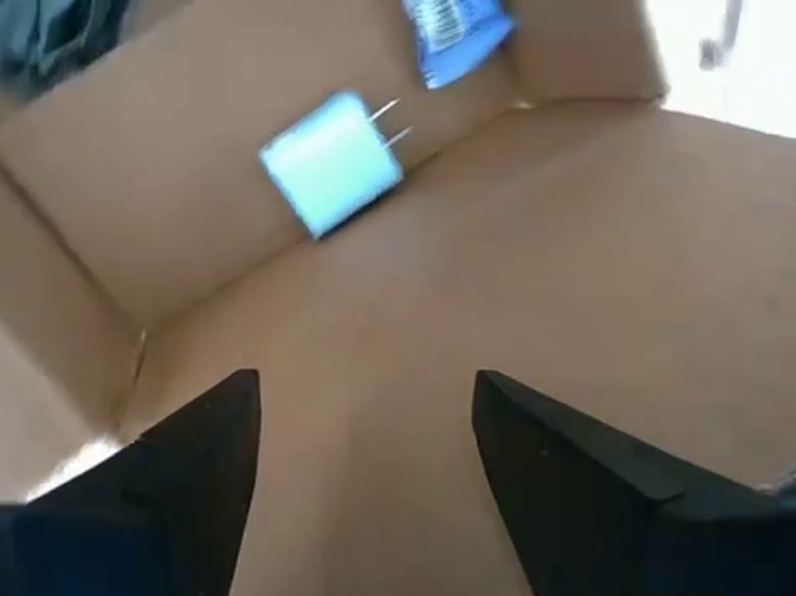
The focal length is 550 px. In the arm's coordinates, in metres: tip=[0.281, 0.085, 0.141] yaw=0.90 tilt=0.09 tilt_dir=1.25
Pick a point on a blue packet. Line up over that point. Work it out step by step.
Blue packet: at (462, 26)
Spot straight below the gripper: (317, 244)
Error right in the image ≈ 0.062 m
Error up in the image ≈ 0.088 m
Image right, in the arm's axes = (cos(yaw), sin(yaw)) = (cos(0.90), sin(0.90)) = (0.622, 0.783)
Image up, in the arm's axes = (-sin(yaw), cos(yaw)) = (-0.783, 0.622)
Move = error right × image right + error up × image up = 0.062 × (0.622, 0.783) + 0.088 × (-0.783, 0.622) = (-0.030, 0.103) m
New position = tip + move = (0.281, 0.085) + (-0.030, 0.103) = (0.251, 0.188) m
Length of the move = √((-0.030)² + 0.103²) = 0.107 m
Lined up before moving (within 0.02 m)? 0.107 ≥ 0.02, so no
